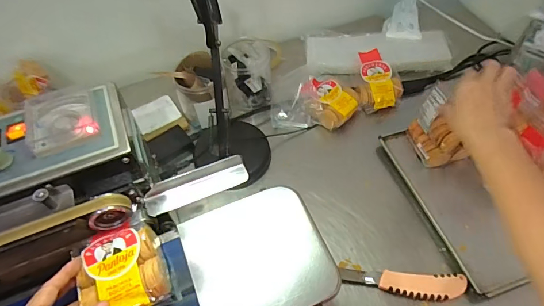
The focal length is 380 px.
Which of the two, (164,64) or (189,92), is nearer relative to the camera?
(189,92)

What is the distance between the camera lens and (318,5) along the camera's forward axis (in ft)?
3.13

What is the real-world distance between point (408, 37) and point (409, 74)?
0.270ft

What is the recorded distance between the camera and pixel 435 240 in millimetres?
623

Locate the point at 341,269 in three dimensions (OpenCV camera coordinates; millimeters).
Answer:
(109, 181, 589)

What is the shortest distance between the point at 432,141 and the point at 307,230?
0.33 metres

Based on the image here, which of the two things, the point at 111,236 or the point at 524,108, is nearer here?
the point at 111,236

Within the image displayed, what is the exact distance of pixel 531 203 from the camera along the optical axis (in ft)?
1.22

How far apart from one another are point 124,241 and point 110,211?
39 millimetres

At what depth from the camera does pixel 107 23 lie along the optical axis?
0.83 m

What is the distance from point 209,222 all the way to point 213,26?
0.865ft

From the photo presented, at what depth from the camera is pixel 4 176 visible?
0.42 meters

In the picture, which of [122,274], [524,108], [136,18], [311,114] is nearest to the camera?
[122,274]

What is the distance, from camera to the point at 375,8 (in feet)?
3.18

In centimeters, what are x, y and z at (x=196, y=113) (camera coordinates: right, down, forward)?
(-14.6, -7.6, 73.5)

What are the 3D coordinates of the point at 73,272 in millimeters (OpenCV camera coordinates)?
(-211, 128, 403)

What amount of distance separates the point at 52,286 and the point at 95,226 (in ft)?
0.24

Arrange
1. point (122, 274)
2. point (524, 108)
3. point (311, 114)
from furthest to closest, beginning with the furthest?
point (311, 114) → point (524, 108) → point (122, 274)

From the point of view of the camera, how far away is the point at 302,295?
0.42 m

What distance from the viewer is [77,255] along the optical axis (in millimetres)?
422

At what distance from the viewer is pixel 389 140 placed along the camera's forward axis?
2.391 feet

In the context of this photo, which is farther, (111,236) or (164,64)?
(164,64)

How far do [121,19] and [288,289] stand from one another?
71.7 centimetres
